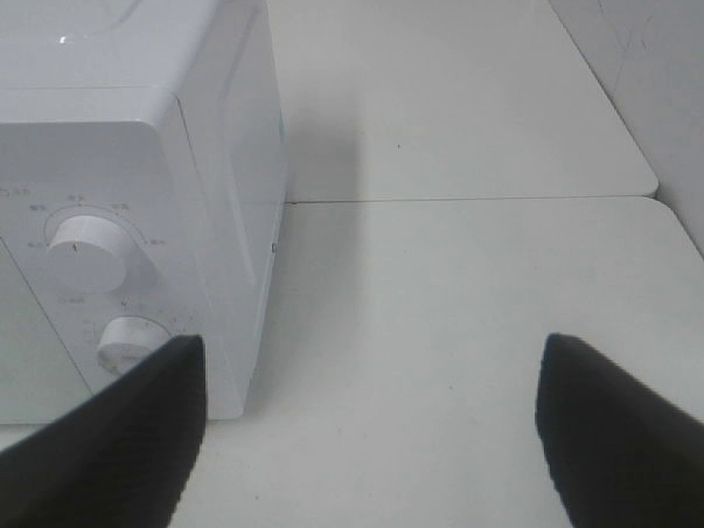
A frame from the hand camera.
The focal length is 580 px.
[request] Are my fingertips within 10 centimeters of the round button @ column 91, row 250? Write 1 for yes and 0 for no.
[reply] 0
